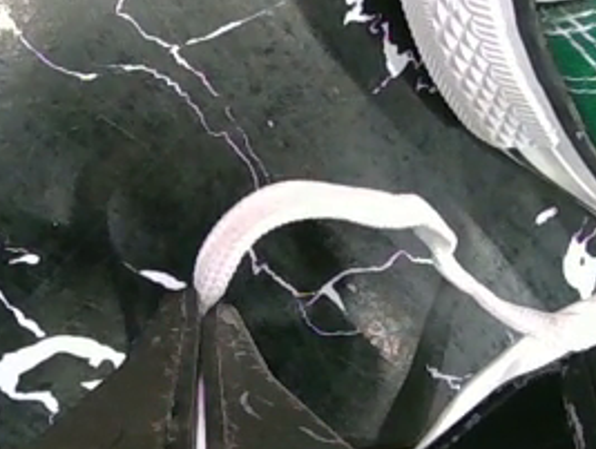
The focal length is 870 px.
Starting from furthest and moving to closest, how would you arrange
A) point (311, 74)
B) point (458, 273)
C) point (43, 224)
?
point (458, 273)
point (311, 74)
point (43, 224)

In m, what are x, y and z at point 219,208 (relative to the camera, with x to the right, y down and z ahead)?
(-0.016, -0.003, 0.171)

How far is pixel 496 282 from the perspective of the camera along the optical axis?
0.719ft

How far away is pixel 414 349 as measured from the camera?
21.0 centimetres

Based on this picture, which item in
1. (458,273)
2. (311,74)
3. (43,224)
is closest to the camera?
(43,224)

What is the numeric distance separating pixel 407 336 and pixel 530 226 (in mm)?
43

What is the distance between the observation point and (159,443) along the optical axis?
0.083 metres

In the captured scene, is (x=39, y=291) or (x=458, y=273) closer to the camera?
(x=39, y=291)

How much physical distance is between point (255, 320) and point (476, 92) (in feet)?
0.211

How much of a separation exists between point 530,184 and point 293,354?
7.3cm

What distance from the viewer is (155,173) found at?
161 millimetres

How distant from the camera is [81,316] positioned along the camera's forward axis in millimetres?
160

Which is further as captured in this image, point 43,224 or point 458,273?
point 458,273

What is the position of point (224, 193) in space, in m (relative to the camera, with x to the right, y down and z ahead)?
(-0.015, -0.006, 0.171)

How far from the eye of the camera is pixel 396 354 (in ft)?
0.678

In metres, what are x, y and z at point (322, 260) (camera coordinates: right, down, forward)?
(0.005, 0.008, 0.188)

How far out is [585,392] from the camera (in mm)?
141

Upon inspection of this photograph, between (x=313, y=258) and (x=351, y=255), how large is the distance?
1.0 cm

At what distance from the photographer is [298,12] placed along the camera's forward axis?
16.9cm

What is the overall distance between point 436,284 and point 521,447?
58 millimetres

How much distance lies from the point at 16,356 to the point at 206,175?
0.049 meters

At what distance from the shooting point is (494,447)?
160mm
